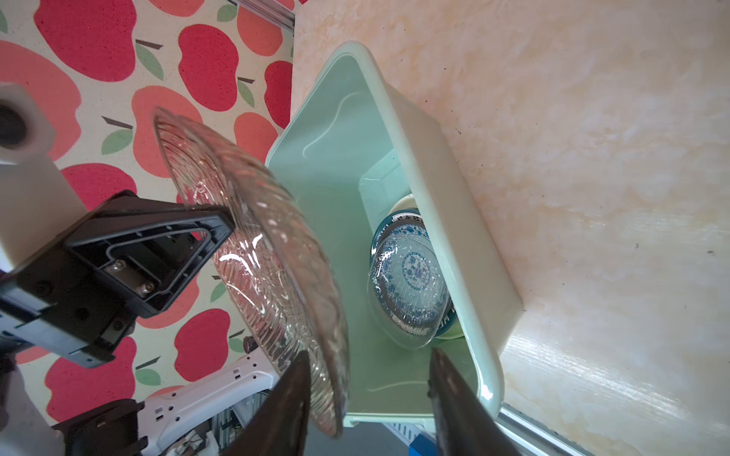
fingertips to the mint-green plastic bin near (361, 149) along approach axis ... 37.5 cm.
